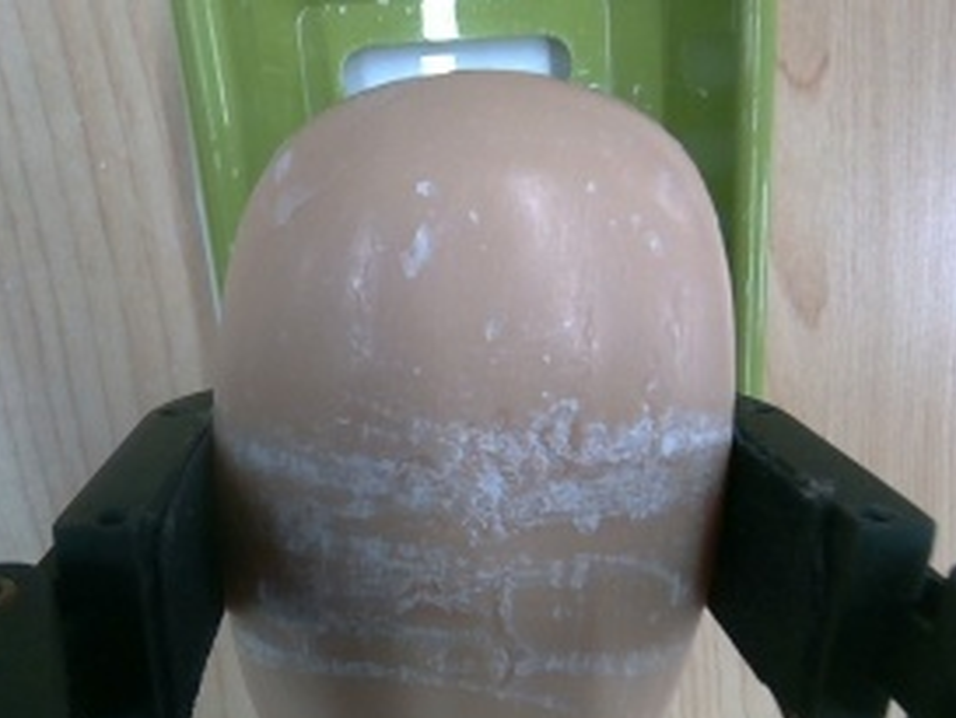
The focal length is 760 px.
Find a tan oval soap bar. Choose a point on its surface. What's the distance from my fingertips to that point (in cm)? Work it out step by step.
Where the fingertips would meet: at (475, 464), depth ≈ 11.2 cm
Tan oval soap bar: at (474, 390), depth ≈ 6.1 cm
Ahead = object depth − fingertip depth = 6.1 − 11.2 = -5.1 cm
Right of the fingertips ≈ -0.4 cm
Down from the fingertips ≈ -0.9 cm
Total distance = √(ahead² + right² + down²) = √((-5.1)² + (-0.4)² + (-0.9)²) = 5.2 cm
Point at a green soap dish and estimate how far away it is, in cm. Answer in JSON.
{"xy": [278, 57], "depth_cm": 12.1}
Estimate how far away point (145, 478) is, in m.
0.068
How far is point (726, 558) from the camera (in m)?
0.079
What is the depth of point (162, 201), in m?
0.144
